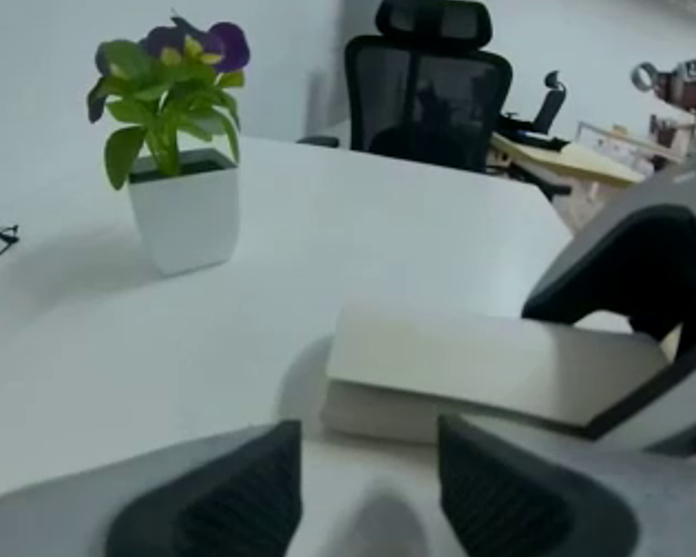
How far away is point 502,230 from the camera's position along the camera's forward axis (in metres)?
0.311

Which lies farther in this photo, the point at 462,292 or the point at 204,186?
the point at 462,292

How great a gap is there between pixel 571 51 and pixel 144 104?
14.580 ft

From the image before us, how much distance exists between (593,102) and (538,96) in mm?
673

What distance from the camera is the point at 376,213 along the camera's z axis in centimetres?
31.9

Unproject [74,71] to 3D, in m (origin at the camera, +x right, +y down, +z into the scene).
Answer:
(-0.338, -0.249, 0.300)

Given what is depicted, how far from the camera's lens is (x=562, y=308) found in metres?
0.150

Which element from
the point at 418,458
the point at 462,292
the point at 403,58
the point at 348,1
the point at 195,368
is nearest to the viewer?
the point at 418,458

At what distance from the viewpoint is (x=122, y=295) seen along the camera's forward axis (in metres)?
0.188

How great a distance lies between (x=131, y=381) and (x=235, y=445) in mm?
97

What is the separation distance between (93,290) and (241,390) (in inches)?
5.19

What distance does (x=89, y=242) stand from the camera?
0.235 meters

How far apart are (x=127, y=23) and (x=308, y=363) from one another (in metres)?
0.513

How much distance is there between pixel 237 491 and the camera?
0.065 metres

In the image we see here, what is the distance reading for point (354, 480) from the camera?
11.5 centimetres

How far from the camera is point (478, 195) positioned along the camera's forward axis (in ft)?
1.289

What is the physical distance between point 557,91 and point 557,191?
8.381ft

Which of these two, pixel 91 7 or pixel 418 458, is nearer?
pixel 418 458

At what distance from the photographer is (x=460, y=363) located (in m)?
0.123

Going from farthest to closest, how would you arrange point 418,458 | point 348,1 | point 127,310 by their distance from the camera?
point 348,1 > point 127,310 > point 418,458

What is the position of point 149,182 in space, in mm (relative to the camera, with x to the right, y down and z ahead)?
(-110, -52, 165)

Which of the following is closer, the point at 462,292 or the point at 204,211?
the point at 204,211

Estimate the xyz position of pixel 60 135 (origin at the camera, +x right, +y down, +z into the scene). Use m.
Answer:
(-0.354, -0.171, 0.316)
